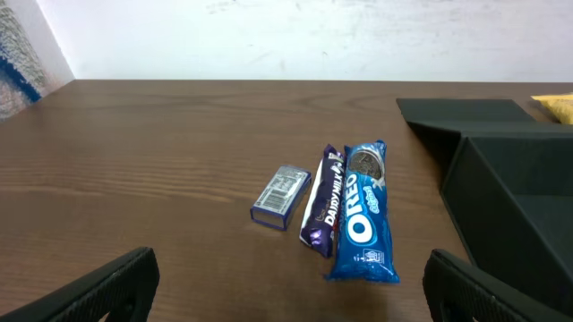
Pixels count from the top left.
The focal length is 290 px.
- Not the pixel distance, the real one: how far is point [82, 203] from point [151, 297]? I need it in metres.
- About 0.315 metres.
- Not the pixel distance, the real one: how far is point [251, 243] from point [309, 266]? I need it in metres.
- About 0.062 metres.
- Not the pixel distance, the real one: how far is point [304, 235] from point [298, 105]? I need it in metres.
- About 0.300 metres.
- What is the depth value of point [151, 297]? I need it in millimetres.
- About 95 millimetres.
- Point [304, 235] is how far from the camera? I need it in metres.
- About 0.271 metres.
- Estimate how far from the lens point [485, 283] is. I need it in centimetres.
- About 6.9 centimetres.
